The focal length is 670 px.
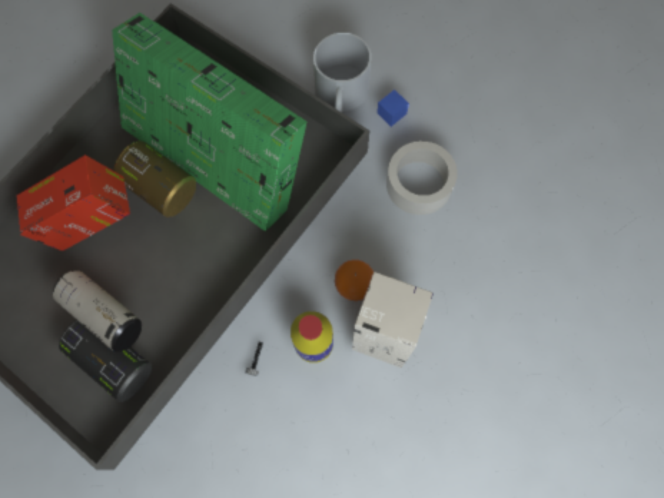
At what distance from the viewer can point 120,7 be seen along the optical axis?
45.75 inches

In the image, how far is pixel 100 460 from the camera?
0.865 m

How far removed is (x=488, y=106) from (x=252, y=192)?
41.6 cm

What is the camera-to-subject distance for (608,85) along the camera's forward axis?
110.4cm

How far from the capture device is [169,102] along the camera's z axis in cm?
93.6

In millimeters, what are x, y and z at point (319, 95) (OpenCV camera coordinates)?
(-20, -249, 1080)

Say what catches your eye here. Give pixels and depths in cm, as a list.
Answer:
- can (98,311): 88.7 cm
- box (391,319): 80.2 cm

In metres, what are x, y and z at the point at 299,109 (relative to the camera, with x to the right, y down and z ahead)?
(-0.053, -0.228, 1.089)

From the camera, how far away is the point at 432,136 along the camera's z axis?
108.0 centimetres

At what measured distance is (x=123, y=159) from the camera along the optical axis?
99.1 centimetres

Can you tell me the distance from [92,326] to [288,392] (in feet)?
0.939

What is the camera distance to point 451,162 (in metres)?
1.014

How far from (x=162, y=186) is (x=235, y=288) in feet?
0.609

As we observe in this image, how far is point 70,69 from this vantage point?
3.693 feet

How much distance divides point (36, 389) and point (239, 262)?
1.137 feet
